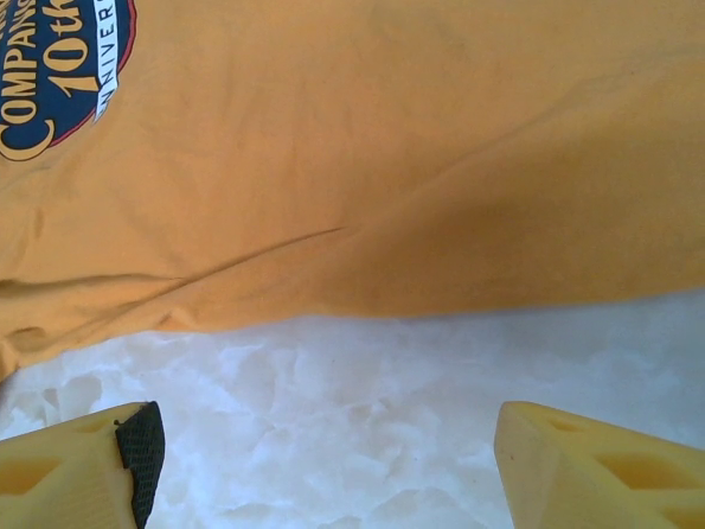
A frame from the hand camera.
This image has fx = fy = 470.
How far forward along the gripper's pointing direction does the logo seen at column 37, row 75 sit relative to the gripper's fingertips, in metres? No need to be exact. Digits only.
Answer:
0.28
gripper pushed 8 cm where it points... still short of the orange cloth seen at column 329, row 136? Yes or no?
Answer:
Yes
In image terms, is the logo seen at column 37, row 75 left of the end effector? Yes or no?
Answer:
Yes
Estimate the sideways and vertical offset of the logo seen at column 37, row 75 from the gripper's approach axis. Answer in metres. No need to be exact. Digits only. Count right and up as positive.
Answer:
-0.20, 0.04
